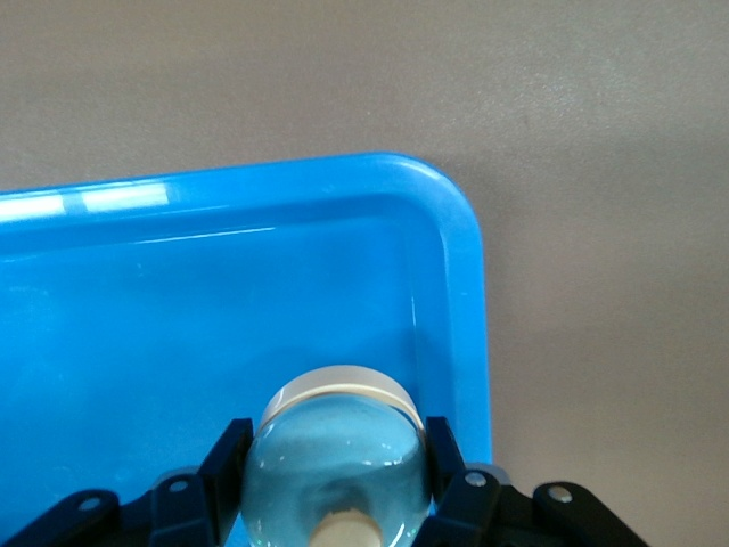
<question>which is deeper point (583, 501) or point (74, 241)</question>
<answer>Of point (583, 501) and point (74, 241), the more distant from the viewpoint is point (74, 241).</answer>
